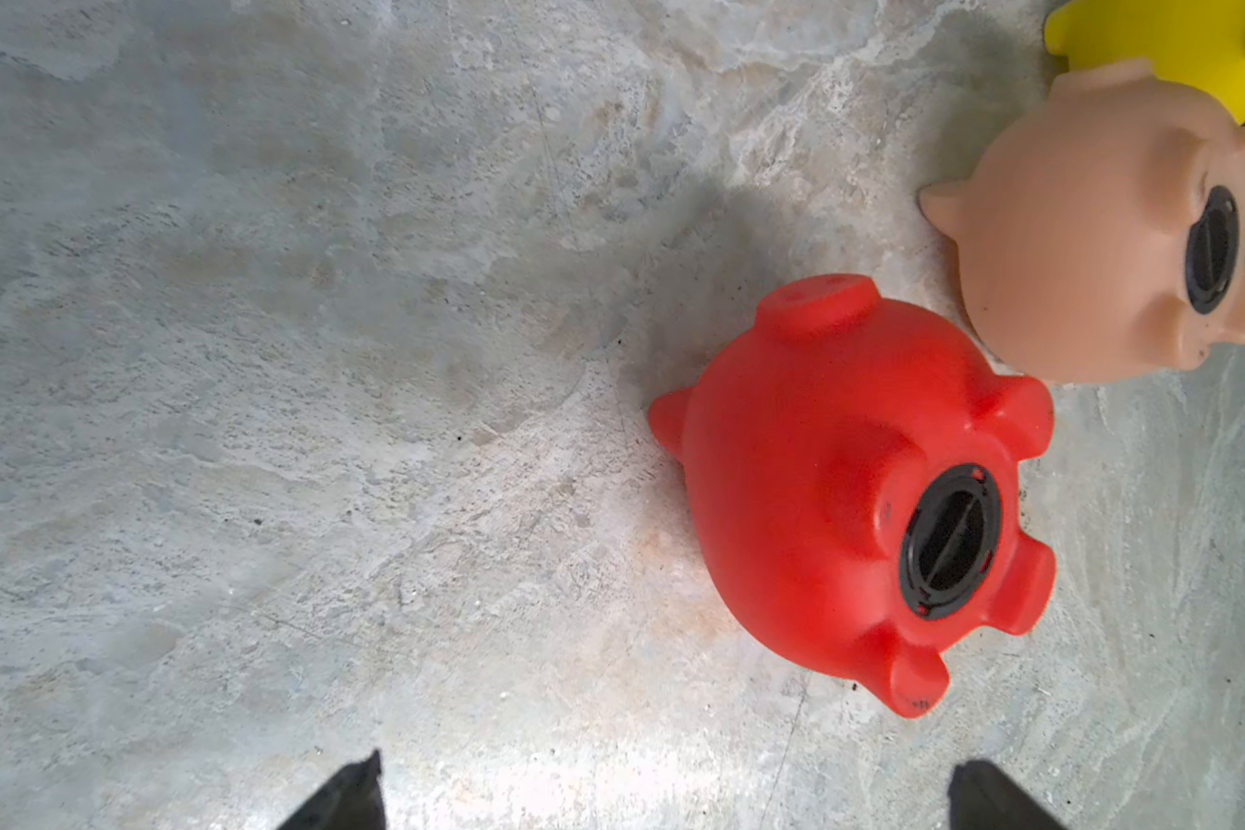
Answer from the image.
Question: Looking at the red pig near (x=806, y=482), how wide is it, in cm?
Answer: 12.0

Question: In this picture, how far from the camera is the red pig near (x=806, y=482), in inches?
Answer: 6.3

